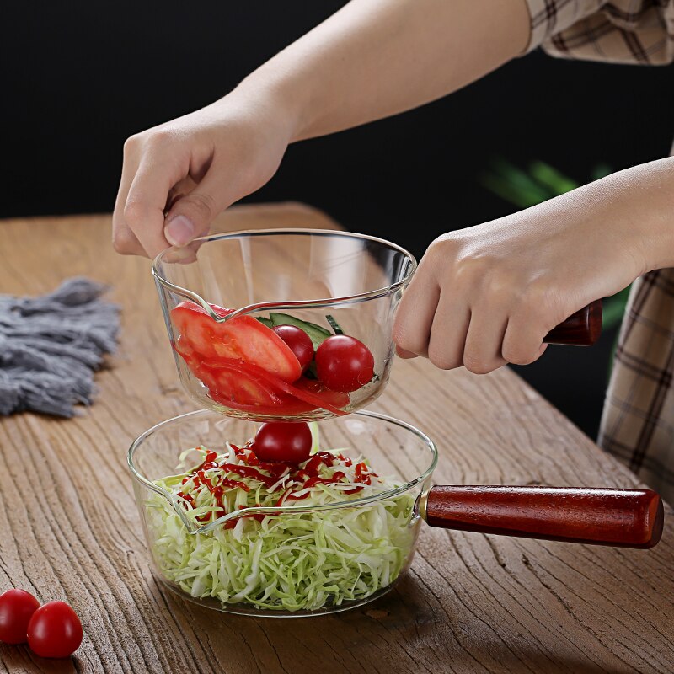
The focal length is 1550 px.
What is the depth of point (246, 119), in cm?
93.5
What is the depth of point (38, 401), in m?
1.06
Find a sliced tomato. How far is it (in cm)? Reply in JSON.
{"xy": [289, 388], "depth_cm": 77.8}
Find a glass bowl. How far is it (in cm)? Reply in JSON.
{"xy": [285, 533], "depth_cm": 80.5}
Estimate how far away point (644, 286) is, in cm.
108.3
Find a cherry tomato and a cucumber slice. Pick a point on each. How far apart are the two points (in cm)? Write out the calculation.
Cherry tomato: at (283, 441), depth ≈ 83.9 cm
Cucumber slice: at (302, 325), depth ≈ 78.4 cm
Difference across the image ≈ 6.4 cm
Depth difference = 83.9 − 78.4 = 5.5 cm
Total distance = √(difference across the image² + depth difference²) = √(6.4² + 5.5²) = 8.4 cm
